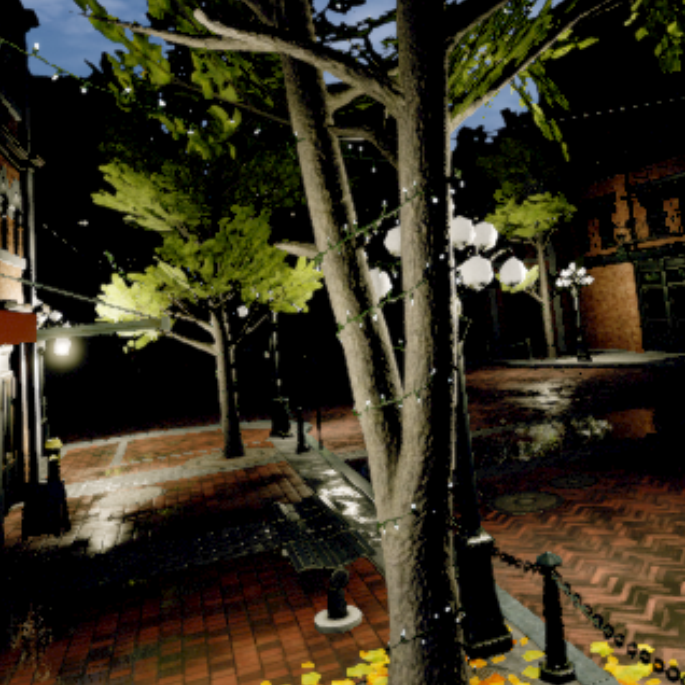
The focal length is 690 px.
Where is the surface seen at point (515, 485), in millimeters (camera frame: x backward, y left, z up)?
(-10843, -2715, -2122)

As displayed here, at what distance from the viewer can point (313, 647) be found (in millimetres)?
6469

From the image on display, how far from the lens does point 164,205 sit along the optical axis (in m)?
13.4

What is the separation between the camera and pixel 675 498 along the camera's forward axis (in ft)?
30.2

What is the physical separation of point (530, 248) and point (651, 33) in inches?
1052

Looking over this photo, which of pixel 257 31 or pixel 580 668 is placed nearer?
pixel 257 31

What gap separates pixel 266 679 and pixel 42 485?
6165 millimetres

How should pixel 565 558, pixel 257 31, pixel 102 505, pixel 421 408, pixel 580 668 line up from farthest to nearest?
pixel 102 505, pixel 565 558, pixel 580 668, pixel 421 408, pixel 257 31

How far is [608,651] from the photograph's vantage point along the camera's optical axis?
5807mm

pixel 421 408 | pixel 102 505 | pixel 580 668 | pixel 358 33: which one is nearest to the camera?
pixel 421 408

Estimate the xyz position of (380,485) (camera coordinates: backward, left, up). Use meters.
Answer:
(-4.81, -0.28, -0.91)

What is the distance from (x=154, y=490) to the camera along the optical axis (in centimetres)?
1295

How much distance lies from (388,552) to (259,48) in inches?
132

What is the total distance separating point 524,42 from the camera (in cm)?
355

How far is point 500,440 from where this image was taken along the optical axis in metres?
14.1

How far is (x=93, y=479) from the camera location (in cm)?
1482

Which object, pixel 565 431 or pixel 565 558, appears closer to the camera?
pixel 565 558

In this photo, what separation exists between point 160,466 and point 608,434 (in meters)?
9.04

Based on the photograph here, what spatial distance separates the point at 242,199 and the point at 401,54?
10484mm

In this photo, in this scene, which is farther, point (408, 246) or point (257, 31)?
point (408, 246)

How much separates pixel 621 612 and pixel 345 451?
29.1 feet

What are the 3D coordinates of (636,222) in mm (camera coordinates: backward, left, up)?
(-23063, -10486, 4243)

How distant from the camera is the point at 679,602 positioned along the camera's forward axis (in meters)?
6.43
